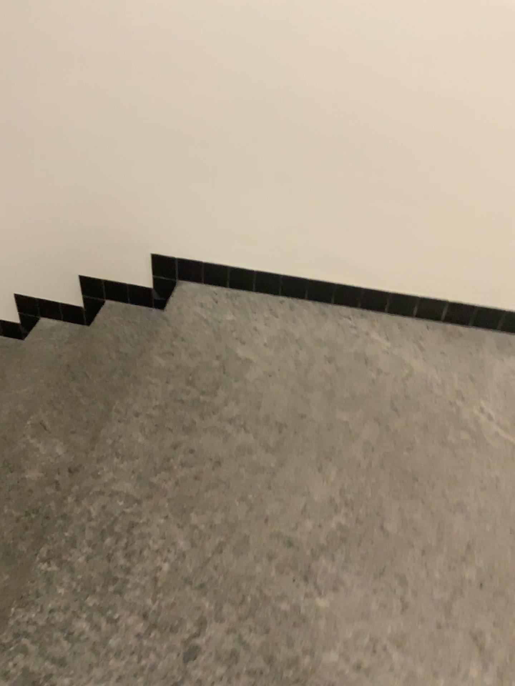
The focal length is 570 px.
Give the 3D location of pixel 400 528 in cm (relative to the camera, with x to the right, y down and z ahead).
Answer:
(36, 48, 143)

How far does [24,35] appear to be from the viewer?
1700 millimetres

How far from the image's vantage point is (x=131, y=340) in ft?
7.02

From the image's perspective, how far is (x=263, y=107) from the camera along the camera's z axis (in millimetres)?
1703

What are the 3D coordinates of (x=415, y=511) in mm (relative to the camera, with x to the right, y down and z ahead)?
(409, 452, 1467)

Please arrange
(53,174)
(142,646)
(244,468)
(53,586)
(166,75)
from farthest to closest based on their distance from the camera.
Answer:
(53,174) → (166,75) → (244,468) → (53,586) → (142,646)

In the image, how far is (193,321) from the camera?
2.02 metres

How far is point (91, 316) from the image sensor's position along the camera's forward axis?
232 centimetres

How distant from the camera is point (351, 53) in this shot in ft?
5.15

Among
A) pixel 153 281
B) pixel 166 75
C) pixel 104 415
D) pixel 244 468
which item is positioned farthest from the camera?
pixel 153 281

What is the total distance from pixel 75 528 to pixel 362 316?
119cm

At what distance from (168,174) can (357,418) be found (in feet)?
3.28

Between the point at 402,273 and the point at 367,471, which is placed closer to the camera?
the point at 367,471

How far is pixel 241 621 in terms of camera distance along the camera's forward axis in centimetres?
124

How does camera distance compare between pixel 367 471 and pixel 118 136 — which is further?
pixel 118 136

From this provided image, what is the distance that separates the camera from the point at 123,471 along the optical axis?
1.52 meters

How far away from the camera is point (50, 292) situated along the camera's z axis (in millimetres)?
2328

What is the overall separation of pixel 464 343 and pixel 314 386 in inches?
23.4

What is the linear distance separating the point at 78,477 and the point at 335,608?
0.77m

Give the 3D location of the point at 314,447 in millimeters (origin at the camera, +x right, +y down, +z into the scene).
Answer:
(162, 315, 1611)

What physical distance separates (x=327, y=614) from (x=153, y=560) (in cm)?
41

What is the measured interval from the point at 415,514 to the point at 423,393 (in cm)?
45

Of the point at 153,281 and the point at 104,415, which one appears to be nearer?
the point at 104,415
